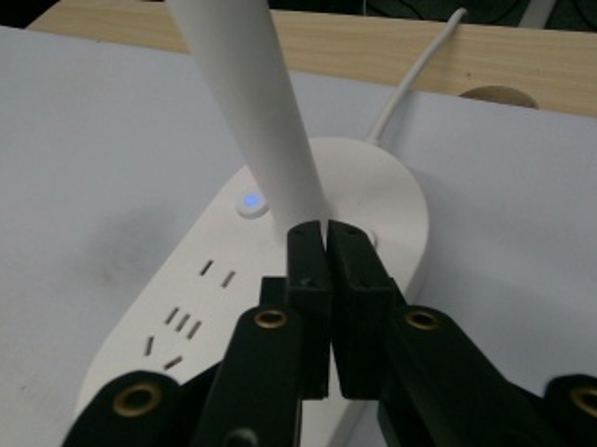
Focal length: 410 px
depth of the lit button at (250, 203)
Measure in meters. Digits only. 0.181
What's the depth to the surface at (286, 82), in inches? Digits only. 4.4
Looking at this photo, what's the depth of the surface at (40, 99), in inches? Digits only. 13.4
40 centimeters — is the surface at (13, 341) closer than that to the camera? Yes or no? yes
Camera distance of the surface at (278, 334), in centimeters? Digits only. 6.4
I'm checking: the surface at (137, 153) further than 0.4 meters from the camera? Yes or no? no
